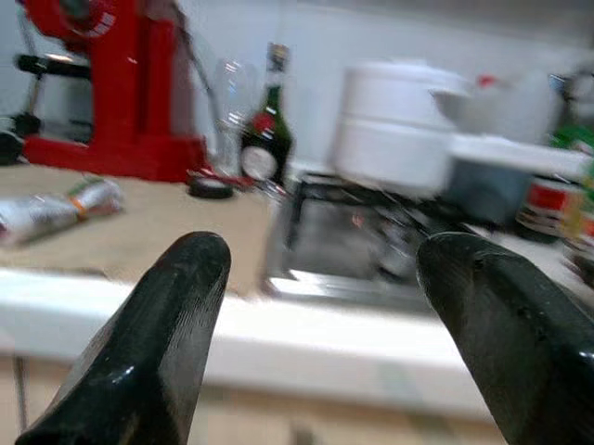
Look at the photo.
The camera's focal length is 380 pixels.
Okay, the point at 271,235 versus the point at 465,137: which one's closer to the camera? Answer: That would be the point at 271,235.
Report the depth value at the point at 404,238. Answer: It's 38.0 cm away.
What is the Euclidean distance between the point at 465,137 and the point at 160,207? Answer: Around 41.8 cm, point to point.
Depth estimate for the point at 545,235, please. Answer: About 55.2 cm.
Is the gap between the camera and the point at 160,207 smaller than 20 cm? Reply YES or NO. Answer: NO
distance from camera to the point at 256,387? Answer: Close to 23.3 cm.
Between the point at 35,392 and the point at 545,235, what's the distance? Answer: Roughly 62.8 cm in a straight line.
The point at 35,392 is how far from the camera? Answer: Approximately 25.5 cm.
